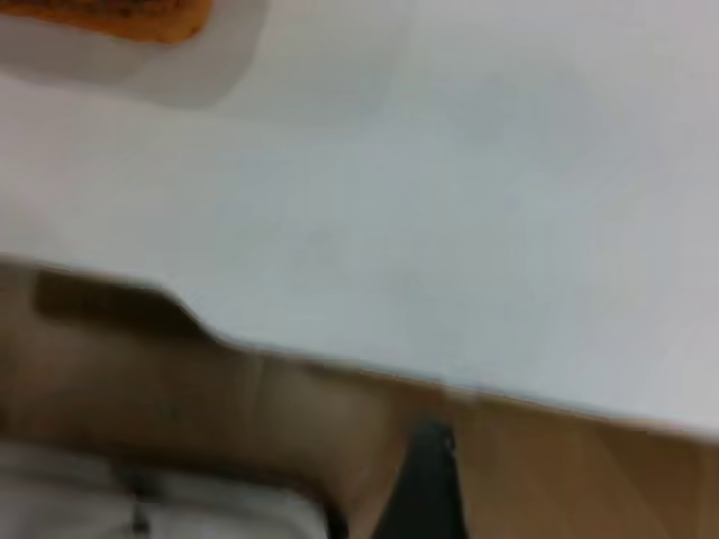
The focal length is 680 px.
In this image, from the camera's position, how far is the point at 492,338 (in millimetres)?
456

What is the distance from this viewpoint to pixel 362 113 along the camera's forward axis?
0.47m

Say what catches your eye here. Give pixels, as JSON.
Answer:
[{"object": "brown basket", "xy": [135, 17]}]

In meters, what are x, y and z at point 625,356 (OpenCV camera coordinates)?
(0.180, 0.054, 0.456)

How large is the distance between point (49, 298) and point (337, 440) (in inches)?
9.00

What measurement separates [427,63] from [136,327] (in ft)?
0.91

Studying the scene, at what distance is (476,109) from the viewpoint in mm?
469

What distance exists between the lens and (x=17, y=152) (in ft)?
1.51

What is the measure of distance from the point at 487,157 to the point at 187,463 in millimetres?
301

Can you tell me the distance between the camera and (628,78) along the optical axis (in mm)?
472

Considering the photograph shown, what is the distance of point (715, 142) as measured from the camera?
471mm

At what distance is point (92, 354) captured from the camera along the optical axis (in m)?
0.49

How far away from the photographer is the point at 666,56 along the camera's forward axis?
0.47 metres

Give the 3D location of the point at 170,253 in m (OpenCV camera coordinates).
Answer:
(-0.122, -0.015, 0.458)
